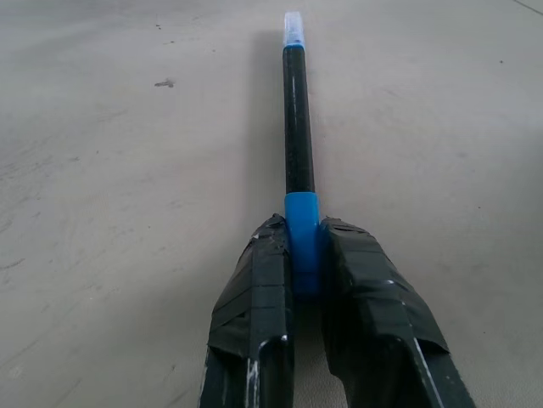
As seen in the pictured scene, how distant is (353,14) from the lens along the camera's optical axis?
0.18 metres

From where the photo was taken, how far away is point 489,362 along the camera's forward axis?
82 millimetres

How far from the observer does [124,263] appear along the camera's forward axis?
100 millimetres

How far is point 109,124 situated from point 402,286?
12.5 centimetres

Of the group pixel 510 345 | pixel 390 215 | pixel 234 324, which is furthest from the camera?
pixel 390 215

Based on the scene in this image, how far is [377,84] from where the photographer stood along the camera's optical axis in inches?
5.66

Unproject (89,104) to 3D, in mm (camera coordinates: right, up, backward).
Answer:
(-77, 43, -143)

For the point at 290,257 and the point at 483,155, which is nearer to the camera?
the point at 290,257

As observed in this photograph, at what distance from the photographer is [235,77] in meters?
0.15

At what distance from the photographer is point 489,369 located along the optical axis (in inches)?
3.18

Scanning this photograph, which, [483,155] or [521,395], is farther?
[483,155]

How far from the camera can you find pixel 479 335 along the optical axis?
0.09 m

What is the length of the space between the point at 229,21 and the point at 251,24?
0.01m

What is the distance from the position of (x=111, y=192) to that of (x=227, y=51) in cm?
9.1

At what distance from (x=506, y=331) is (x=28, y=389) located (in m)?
0.12

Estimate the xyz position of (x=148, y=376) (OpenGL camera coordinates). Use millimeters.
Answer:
(-29, -42, -81)

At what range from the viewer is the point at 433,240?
0.10 metres

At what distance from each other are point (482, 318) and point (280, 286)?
0.199ft

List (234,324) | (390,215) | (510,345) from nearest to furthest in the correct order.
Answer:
1. (234,324)
2. (510,345)
3. (390,215)

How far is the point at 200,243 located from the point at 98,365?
0.134 ft

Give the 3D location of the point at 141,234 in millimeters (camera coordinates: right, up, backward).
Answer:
(-40, -10, -105)

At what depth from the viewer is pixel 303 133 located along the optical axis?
0.381 ft

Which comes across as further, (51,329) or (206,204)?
(206,204)
